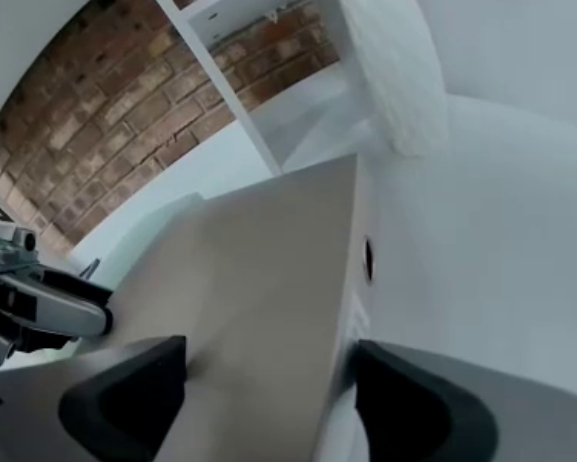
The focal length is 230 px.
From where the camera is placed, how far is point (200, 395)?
80 mm

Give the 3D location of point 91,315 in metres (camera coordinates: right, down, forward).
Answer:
(-0.143, 0.063, 0.130)

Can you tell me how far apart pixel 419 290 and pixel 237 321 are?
0.375 ft

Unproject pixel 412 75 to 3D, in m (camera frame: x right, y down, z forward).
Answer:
(0.110, -0.133, 0.169)

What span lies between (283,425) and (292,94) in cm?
55.8

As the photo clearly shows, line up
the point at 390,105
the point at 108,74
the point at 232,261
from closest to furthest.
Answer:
the point at 232,261
the point at 390,105
the point at 108,74

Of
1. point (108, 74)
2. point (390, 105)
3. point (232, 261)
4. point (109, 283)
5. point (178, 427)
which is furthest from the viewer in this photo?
point (108, 74)

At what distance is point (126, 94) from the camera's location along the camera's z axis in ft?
1.420

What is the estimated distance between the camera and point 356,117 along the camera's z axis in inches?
14.18

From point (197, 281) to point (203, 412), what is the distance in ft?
0.222

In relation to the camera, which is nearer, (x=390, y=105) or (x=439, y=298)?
(x=439, y=298)

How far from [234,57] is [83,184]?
543mm

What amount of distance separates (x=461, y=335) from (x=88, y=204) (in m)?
0.831

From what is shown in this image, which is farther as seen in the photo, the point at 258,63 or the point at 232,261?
the point at 258,63

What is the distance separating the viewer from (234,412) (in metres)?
0.071

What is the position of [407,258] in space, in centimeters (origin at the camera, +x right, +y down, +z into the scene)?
(8.5, 2.0, 15.7)

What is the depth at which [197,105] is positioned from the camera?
498mm

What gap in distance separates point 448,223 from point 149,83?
63.2 cm

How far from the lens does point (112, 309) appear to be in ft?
0.435

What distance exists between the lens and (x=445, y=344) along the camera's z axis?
110mm

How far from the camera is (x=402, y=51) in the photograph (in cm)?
15.6

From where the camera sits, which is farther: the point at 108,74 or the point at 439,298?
the point at 108,74

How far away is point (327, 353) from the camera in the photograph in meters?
0.074
